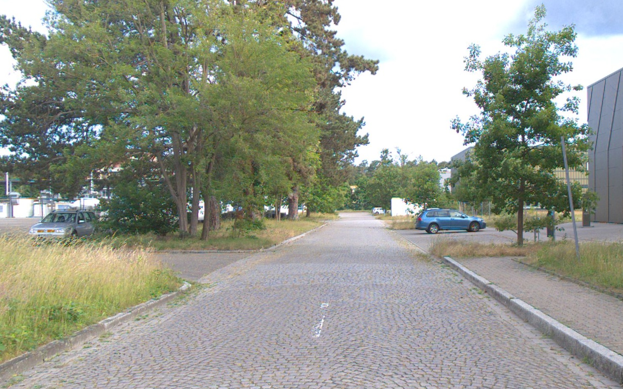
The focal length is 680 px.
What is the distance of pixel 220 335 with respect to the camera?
838cm

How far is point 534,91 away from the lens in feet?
73.0

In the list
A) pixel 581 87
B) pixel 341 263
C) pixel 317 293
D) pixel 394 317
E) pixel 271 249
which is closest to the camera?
pixel 394 317

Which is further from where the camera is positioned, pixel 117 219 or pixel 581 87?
pixel 117 219

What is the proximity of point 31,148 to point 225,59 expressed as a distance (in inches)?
445

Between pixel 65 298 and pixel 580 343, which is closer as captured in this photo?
pixel 580 343

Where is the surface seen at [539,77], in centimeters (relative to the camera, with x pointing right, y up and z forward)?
(737, 363, 2152)

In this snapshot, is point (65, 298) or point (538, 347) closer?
point (538, 347)

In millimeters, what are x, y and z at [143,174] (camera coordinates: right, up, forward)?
(-7589, 860, 31118)

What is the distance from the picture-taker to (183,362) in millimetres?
7020

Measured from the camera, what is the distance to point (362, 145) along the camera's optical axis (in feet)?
217

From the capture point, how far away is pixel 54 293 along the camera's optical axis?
9.19m

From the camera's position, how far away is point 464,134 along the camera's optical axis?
22.4 m

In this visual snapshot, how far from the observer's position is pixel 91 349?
8.37 m

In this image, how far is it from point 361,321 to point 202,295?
4886 mm

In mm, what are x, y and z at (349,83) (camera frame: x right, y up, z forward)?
(2204, 6190, 39408)

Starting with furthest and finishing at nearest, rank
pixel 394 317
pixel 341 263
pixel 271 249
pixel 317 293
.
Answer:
1. pixel 271 249
2. pixel 341 263
3. pixel 317 293
4. pixel 394 317

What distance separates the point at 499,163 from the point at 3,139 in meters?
24.3

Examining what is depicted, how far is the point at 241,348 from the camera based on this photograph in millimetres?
7603

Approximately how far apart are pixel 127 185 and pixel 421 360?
24057 mm

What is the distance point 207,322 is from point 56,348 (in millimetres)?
2147

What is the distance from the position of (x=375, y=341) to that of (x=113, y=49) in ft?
73.6

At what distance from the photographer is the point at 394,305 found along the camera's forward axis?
35.5 feet
